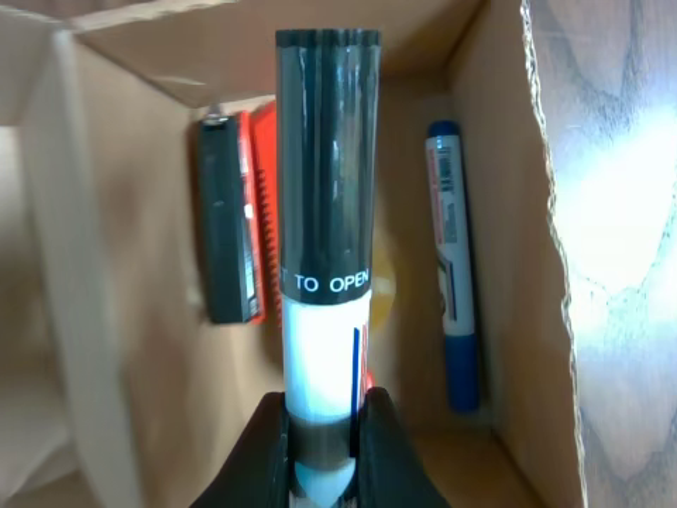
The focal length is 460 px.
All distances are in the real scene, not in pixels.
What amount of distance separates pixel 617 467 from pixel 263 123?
9.59 inches

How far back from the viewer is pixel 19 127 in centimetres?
23.8

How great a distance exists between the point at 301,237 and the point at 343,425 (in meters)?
0.034

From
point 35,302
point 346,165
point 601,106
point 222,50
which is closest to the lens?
point 346,165

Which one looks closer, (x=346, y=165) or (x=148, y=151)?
(x=346, y=165)

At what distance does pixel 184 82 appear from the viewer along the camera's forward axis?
0.182 meters

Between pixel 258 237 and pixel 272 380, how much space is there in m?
0.080

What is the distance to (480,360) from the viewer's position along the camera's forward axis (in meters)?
0.231

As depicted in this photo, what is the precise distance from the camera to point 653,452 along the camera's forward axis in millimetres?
236

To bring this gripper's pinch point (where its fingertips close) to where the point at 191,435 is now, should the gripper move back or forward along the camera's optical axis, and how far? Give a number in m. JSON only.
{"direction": "forward", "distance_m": 0.092}

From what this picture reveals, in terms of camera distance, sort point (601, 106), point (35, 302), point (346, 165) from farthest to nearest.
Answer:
1. point (35, 302)
2. point (601, 106)
3. point (346, 165)

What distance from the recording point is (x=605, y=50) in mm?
222

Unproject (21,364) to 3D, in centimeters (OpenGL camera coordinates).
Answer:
(-18.0, -6.3, -24.8)

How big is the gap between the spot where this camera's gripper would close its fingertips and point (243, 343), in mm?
147

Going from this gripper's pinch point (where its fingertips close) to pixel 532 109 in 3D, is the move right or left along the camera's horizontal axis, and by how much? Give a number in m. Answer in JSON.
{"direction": "right", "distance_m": 0.062}

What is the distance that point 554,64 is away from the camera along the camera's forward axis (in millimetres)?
224

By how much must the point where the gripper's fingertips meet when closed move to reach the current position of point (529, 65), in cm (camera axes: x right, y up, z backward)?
(6.0, 8.7, -3.8)

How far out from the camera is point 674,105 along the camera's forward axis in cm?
22.3

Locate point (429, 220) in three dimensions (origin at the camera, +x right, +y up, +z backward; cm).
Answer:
(4.5, 1.6, -23.0)

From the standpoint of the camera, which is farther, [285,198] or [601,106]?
[601,106]

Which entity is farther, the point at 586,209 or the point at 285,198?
the point at 586,209

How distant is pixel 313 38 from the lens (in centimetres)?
6.3

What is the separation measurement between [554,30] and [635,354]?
0.163 m

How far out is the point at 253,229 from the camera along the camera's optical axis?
19.8 centimetres

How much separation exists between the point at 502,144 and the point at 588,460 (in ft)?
0.575

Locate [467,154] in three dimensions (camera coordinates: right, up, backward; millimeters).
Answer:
(59, 46, -213)

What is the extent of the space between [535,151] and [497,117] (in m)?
0.032
